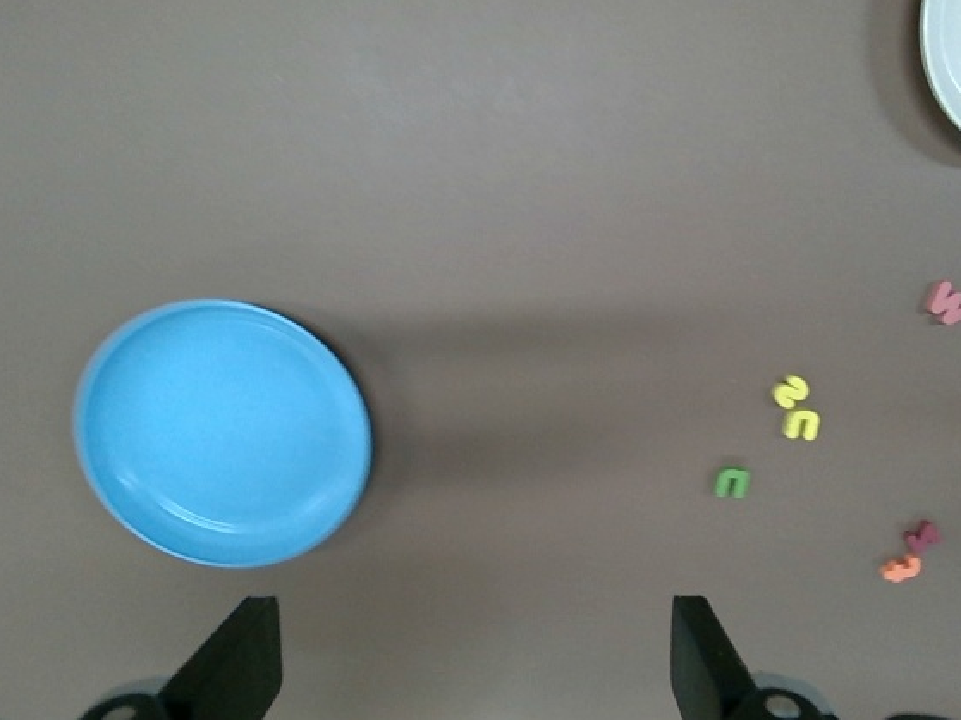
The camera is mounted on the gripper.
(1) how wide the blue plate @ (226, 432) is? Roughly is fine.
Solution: Approximately 20 cm
